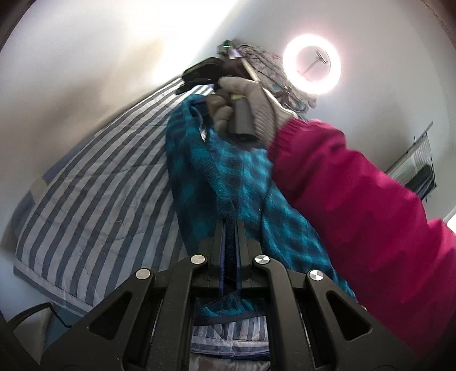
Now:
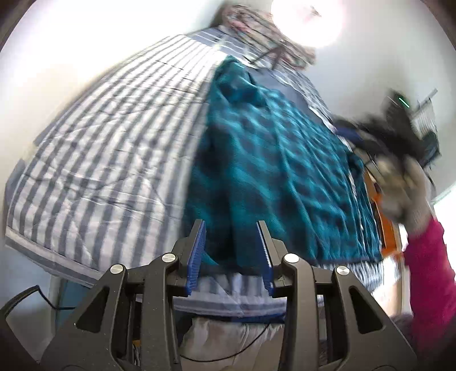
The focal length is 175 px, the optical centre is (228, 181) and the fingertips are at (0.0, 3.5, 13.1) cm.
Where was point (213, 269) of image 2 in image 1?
[212, 320]
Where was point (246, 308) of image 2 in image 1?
[238, 350]
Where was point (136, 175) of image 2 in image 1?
[143, 233]
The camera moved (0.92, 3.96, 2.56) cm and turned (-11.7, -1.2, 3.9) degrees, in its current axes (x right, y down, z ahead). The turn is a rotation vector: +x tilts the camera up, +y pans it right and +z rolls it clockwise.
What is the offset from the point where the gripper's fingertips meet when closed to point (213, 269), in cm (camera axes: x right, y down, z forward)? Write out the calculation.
Same point in image 1: (212, 320)
Lens distortion: too large to triangulate
Depth ≈ 16.0 cm
Right of the camera ≈ -1.5 cm
Down from the camera ≈ 8.9 cm
Offset = (right, down, depth) − fingertips = (-1.5, 8.9, 16.0) − (0.0, 3.5, 13.1) = (-1.5, 5.4, 2.9) cm
If I closed now, would that point be between the fingertips? no
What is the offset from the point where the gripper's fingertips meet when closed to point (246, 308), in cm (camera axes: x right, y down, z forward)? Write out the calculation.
Same point in image 1: (238, 350)
Lens distortion: too large to triangulate
Depth ≈ 17.1 cm
Right of the camera ≈ 2.2 cm
Down from the camera ≈ 15.6 cm
Offset = (right, down, depth) − fingertips = (2.2, 15.6, 17.1) − (0.0, 3.5, 13.1) = (2.2, 12.1, 4.0) cm
If I closed now, would that point be between the fingertips? no
